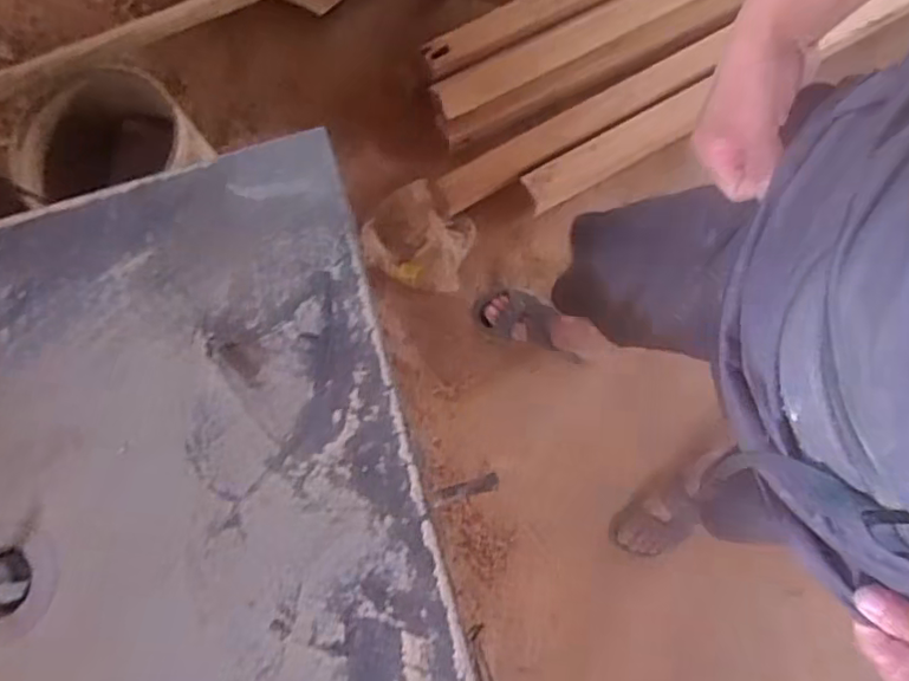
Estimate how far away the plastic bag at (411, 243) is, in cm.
142.6
